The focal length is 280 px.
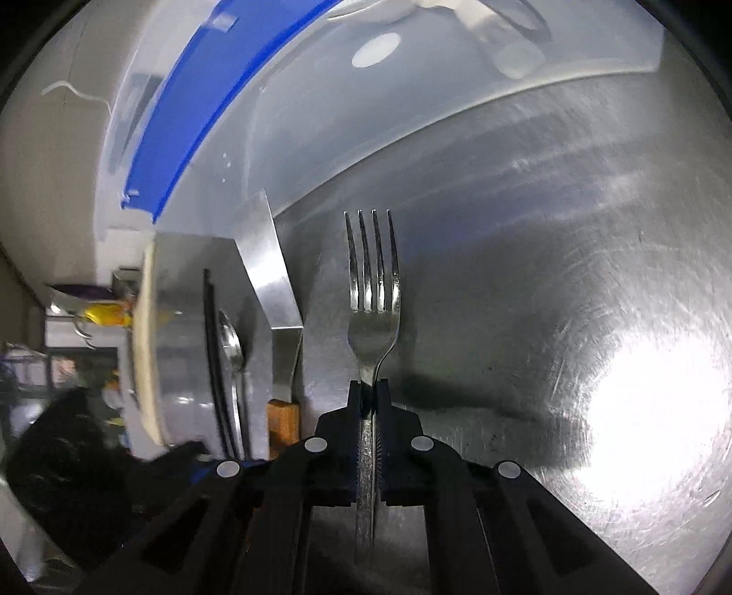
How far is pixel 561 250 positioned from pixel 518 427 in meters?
0.096

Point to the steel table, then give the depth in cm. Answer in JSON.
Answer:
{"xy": [572, 321], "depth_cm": 11.2}

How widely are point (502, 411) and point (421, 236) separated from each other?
111 millimetres

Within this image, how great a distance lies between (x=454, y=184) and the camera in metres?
0.153

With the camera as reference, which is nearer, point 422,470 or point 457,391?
point 422,470

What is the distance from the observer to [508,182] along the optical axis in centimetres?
13.3

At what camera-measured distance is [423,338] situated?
16.0 centimetres

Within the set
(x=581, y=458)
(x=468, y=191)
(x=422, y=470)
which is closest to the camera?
(x=422, y=470)

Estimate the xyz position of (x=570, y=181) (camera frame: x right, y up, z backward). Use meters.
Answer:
(0.111, 0.073, -0.109)

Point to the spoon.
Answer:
(231, 348)

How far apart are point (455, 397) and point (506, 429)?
0.035 meters

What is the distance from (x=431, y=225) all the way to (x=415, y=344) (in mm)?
72

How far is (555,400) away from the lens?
11.4 centimetres

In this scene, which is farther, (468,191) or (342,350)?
(342,350)

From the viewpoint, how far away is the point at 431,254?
160 mm

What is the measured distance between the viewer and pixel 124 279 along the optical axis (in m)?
0.734

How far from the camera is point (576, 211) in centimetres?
11.0

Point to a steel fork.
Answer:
[373,329]

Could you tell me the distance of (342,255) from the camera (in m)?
0.198

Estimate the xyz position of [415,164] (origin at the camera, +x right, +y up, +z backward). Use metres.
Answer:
(0.033, 0.101, -0.168)
